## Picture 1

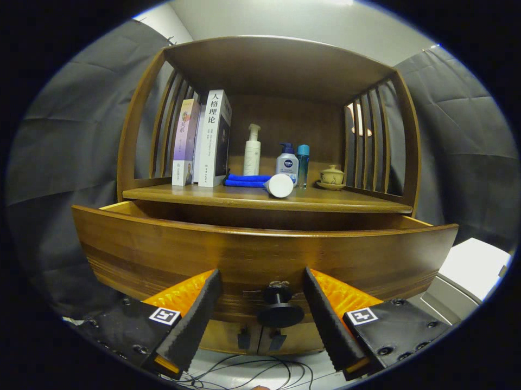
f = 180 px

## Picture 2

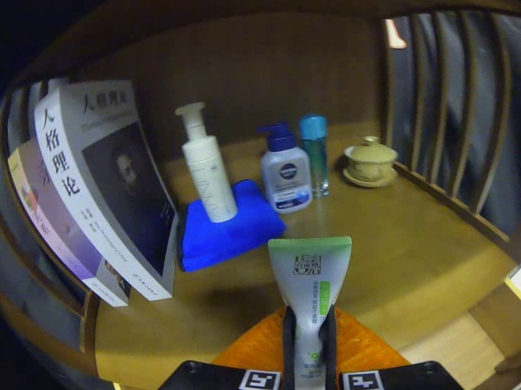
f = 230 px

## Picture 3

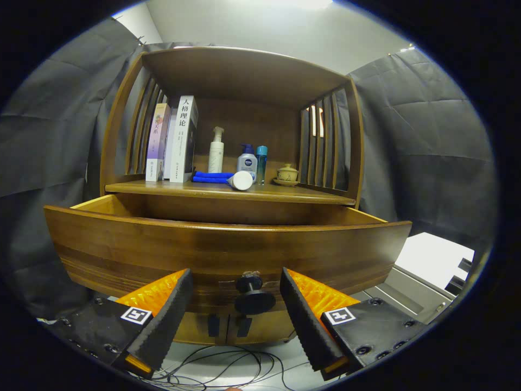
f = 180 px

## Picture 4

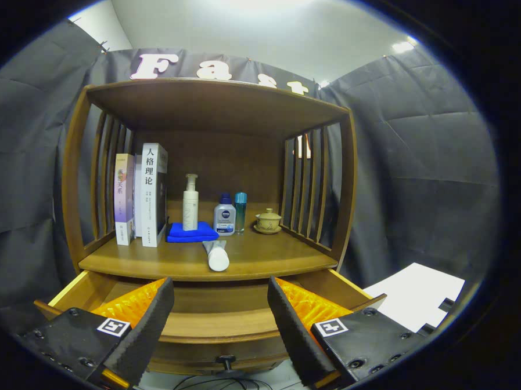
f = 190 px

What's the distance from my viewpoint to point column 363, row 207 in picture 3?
Around 103.0 cm.

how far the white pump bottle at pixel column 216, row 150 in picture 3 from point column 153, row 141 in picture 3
About 19.7 cm, straight-line.

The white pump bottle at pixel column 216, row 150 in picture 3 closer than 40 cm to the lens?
Nope

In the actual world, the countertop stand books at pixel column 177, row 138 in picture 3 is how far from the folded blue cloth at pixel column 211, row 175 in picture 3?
About 14.8 cm, straight-line.

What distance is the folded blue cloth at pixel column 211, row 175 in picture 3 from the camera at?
It's 46.8 cm away.

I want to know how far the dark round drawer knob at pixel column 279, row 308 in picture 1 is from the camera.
It's about 10.5 cm away.

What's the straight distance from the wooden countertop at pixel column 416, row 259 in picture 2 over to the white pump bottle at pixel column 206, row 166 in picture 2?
Estimated: 27.2 cm.

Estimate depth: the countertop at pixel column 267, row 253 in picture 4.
Its depth is about 41.6 cm.

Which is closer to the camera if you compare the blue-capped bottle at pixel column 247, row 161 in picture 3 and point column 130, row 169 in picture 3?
It's point column 130, row 169 in picture 3.

